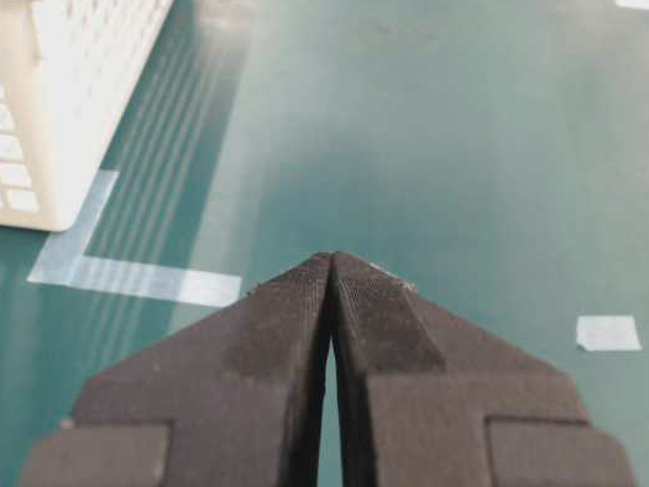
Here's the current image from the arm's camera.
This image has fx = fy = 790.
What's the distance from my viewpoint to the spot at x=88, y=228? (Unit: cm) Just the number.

34.8

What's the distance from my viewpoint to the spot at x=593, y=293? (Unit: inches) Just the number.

13.7

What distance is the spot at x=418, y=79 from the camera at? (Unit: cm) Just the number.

45.3

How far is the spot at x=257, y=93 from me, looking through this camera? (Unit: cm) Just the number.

43.0

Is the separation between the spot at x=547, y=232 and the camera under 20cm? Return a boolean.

false

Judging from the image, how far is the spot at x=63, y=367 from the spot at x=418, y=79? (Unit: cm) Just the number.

26.1

